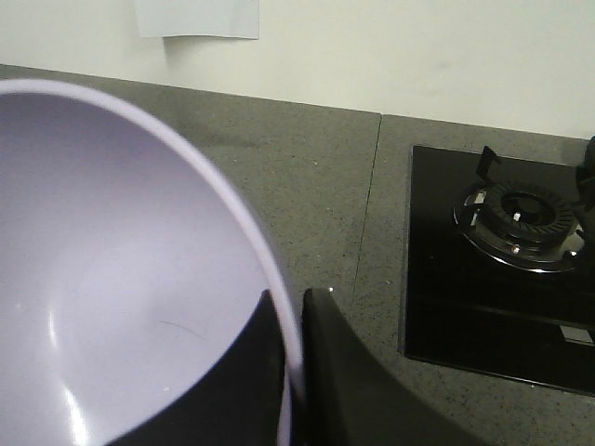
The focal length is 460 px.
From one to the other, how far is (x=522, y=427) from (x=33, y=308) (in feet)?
1.410

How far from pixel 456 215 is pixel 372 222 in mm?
113

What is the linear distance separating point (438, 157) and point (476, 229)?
0.184 meters

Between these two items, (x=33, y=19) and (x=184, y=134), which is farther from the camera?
(x=33, y=19)

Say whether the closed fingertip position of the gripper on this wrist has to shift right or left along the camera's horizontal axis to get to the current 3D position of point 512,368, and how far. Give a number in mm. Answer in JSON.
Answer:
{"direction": "right", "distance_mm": 215}

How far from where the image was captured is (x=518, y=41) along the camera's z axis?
730mm

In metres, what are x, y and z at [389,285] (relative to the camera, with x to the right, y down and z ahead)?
(0.108, 0.093, 0.546)

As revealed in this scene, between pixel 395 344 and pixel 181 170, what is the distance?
0.407 meters

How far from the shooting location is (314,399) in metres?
0.086

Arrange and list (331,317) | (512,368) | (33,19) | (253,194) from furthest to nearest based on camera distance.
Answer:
(33,19) → (253,194) → (512,368) → (331,317)

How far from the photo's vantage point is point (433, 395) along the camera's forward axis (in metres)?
0.444

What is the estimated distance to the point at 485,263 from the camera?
0.570 meters

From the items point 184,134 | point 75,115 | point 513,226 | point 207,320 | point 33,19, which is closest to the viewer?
point 75,115

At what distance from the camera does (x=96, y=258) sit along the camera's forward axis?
0.161 metres

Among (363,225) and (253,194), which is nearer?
(363,225)

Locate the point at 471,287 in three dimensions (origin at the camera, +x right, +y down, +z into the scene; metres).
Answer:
(0.204, 0.094, 0.542)

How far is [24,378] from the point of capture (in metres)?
0.157

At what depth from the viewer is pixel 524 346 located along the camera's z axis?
48.4 centimetres

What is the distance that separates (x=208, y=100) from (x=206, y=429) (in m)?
0.862

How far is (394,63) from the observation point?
2.608 ft

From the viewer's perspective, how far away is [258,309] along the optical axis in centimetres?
10.2

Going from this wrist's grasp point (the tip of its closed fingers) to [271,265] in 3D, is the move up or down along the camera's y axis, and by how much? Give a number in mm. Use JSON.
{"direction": "up", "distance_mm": 17}

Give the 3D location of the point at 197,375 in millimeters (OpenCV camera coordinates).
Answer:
(-34, 57, 156)

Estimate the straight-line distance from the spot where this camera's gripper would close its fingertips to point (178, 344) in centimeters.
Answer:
6.0

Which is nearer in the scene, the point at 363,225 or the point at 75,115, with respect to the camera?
the point at 75,115

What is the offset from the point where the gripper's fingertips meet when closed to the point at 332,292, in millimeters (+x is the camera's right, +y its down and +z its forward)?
(41, 69, 417)

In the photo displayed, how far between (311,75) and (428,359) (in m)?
0.552
